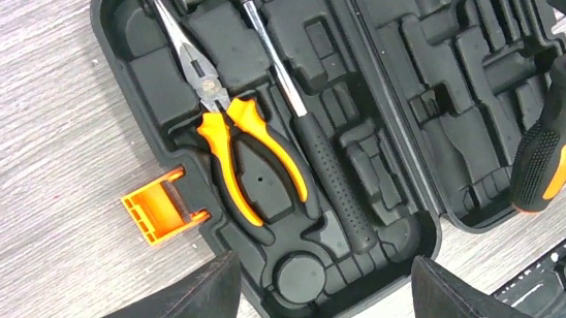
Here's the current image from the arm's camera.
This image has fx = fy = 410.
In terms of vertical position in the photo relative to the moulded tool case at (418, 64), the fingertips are further down.
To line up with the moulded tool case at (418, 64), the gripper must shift right.
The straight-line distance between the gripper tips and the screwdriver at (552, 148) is 5.5 in.
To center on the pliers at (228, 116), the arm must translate left.
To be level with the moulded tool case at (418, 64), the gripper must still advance 7.1 in.
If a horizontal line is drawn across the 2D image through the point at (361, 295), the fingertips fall above it.
